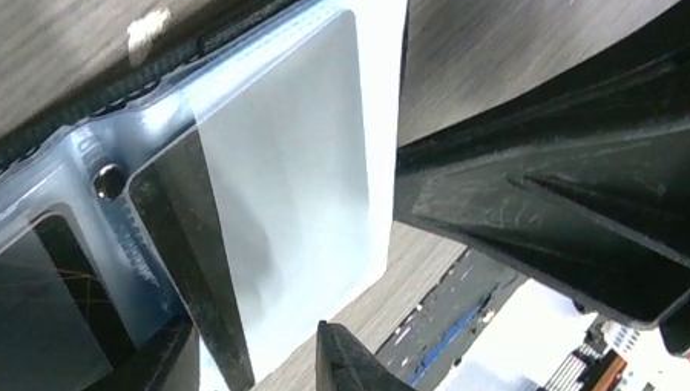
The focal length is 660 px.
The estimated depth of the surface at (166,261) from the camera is 12.2 cm.
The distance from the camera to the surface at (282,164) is 13.7 cm.
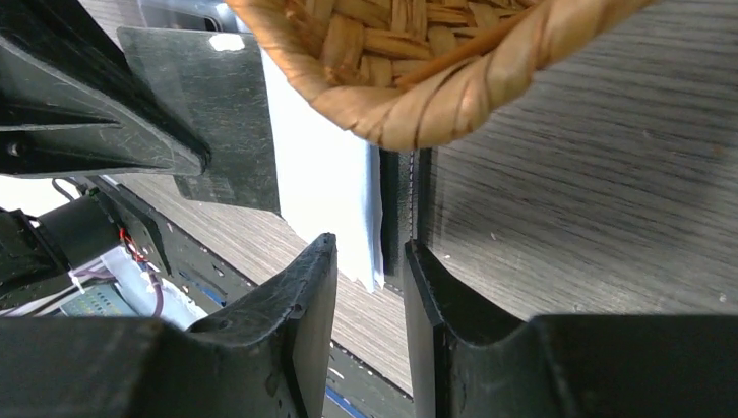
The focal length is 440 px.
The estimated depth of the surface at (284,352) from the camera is 6.7 cm.
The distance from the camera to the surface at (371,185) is 14.6 cm.
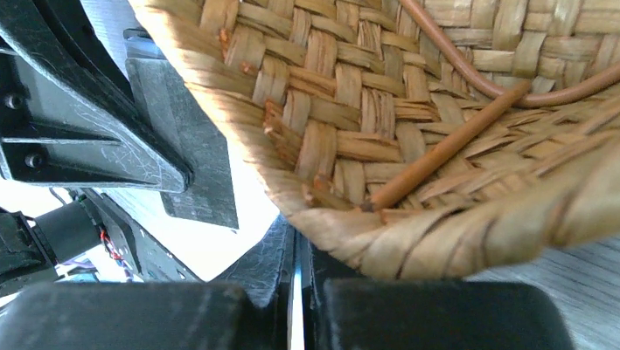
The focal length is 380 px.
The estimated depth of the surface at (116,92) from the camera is 17.0 cm.
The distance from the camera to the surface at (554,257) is 9.3 cm.
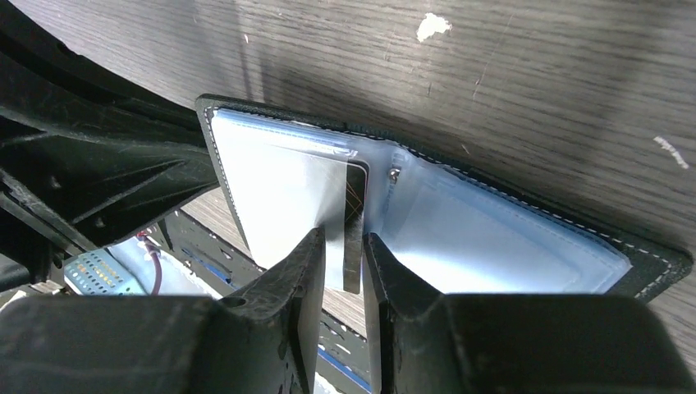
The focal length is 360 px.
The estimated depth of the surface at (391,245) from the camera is 14.1 cm.
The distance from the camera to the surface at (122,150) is 13.5 cm.
